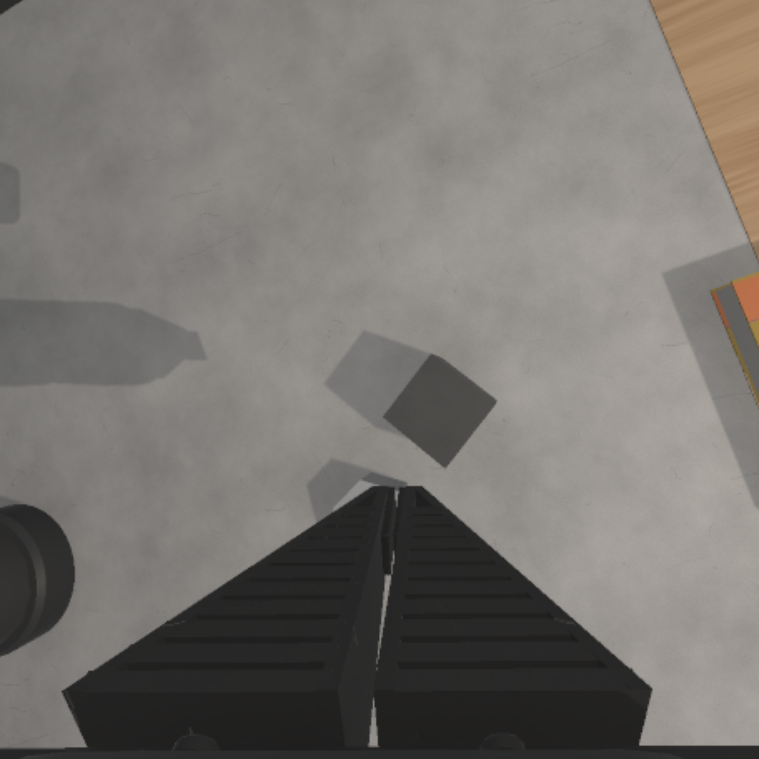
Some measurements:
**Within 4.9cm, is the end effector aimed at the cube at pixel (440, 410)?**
yes

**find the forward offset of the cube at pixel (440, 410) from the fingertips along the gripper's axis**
About 3.7in along the axis.

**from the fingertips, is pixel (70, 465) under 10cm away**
no

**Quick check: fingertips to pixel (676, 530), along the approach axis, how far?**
Approximately 3.5in.

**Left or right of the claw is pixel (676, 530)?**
Right!

